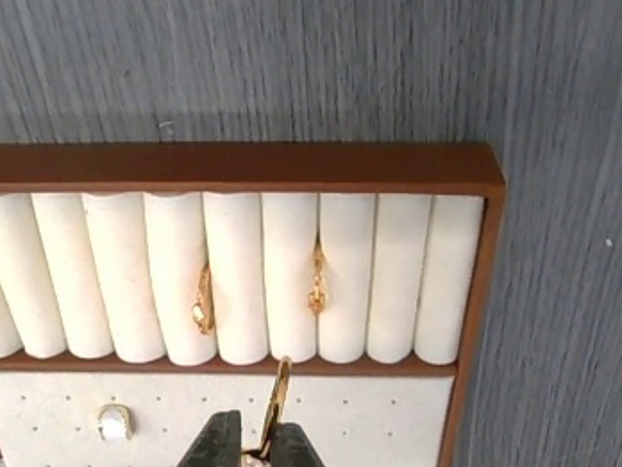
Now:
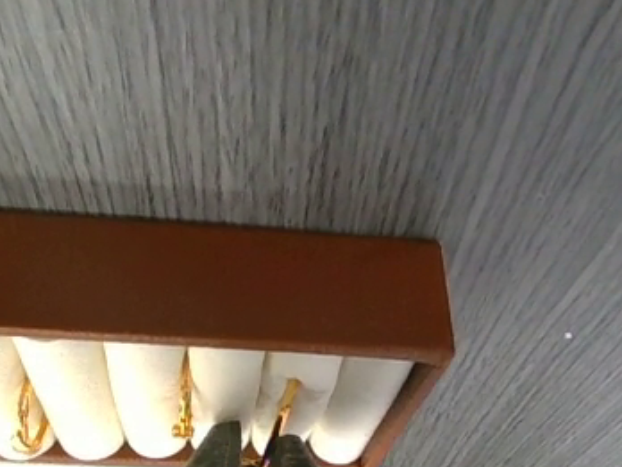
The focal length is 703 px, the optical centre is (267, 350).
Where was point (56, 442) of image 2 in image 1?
[217, 350]
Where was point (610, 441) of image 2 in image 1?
out of view
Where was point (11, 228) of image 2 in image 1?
[204, 150]
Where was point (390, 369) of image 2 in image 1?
[464, 221]
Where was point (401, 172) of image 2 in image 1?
[453, 83]
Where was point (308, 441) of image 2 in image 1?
[412, 337]
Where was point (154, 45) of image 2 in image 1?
[299, 0]
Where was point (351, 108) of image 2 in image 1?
[415, 33]
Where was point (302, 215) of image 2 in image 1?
[392, 129]
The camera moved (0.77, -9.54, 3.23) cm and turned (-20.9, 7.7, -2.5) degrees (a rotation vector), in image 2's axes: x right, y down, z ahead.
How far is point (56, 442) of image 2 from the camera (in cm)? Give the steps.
In image 1: (217, 350)
Lens distortion: small
Corrected for the turn = (217, 350) rotated by (20.9, -7.7, 2.5) degrees = (118, 74)
Disparity in y = 74 - 442 = -368 px
Pixels from centre = 74 - 350 = -276 px
Depth = (focal length × move down - pixels from centre × move ahead) / disparity = (703 × (-9.54) - (-276) × 3.23) / (-368) = (-6706.62 - (-891.48)) / (-368) = -5815.14 / (-368) = 15.8 cm
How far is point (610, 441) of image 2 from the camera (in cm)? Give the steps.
In image 1: out of view, so can't triangulate
Depth by eye ≈ 20.9 cm
